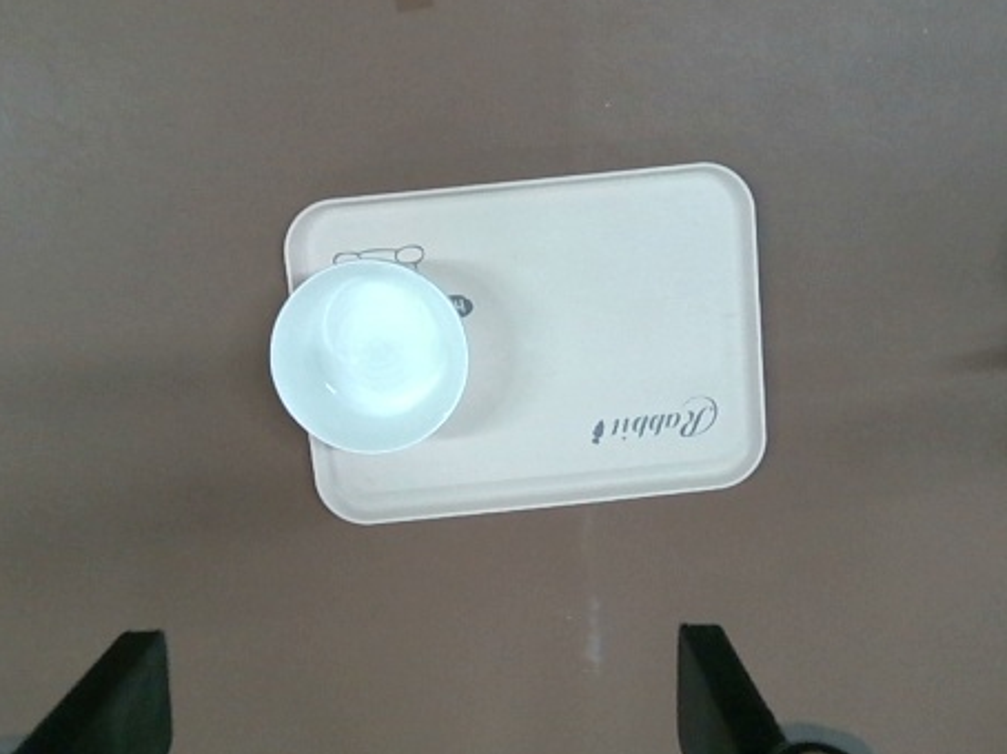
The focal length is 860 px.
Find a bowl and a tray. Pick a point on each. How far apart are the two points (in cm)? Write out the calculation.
Bowl: at (369, 358), depth ≈ 56.0 cm
Tray: at (653, 331), depth ≈ 57.5 cm
Offset in the image plane ≈ 18.8 cm
Depth offset = 57.5 − 56.0 = 1.5 cm
Distance = √(offset in the image plane² + depth offset²) = √(18.8² + 1.5²) = 18.9 cm
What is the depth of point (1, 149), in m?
0.55
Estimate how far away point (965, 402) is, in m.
0.59
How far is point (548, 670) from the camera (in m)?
0.61
